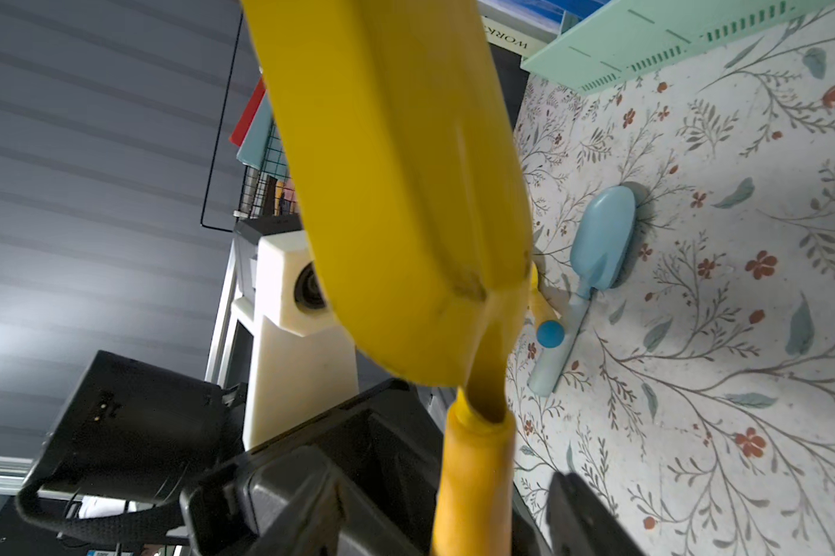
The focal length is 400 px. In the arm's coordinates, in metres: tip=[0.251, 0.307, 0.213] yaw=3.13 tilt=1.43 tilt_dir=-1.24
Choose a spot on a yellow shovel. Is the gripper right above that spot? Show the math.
Yellow shovel: at (361, 9)
Where the gripper would land: (490, 498)
Error right in the image ≈ 0.068 m, after correcting for the viewing angle (in raw pixels, the point is left of the landing spot)
Error up in the image ≈ 0.054 m
Image right, in the arm's axes = (cos(yaw), sin(yaw)) = (cos(3.13), sin(3.13)) = (-1.000, 0.012)
Image up, in the arm's axes = (-sin(yaw), cos(yaw)) = (-0.012, -1.000)
Move = error right * image right + error up * image up = 0.068 * (-1.000, 0.012) + 0.054 * (-0.012, -1.000) = (-0.069, -0.053) m
Goal = tip + move = (0.251, 0.307) + (-0.069, -0.053) = (0.182, 0.254) m
Distance to move = sqrt((-0.069)^2 + (-0.053)^2) = 0.087 m
Lined up (within 0.02 m)? 0.087 >= 0.02, so no
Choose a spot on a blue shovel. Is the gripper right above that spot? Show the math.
Blue shovel: at (609, 215)
Where the gripper would land: (490, 498)
Error right in the image ≈ -0.071 m, after correcting for the viewing angle (in raw pixels, the point is right of the landing spot)
Error up in the image ≈ 0.252 m
Image right, in the arm's axes = (cos(yaw), sin(yaw)) = (cos(3.13), sin(3.13)) = (-1.000, 0.012)
Image up, in the arm's axes = (-sin(yaw), cos(yaw)) = (-0.012, -1.000)
Move = error right * image right + error up * image up = -0.071 * (-1.000, 0.012) + 0.252 * (-0.012, -1.000) = (0.068, -0.253) m
Goal = tip + move = (0.251, 0.307) + (0.068, -0.253) = (0.319, 0.054) m
Distance to move = sqrt(0.068^2 + (-0.253)^2) = 0.262 m
Lined up (within 0.02 m)? 0.262 >= 0.02, so no
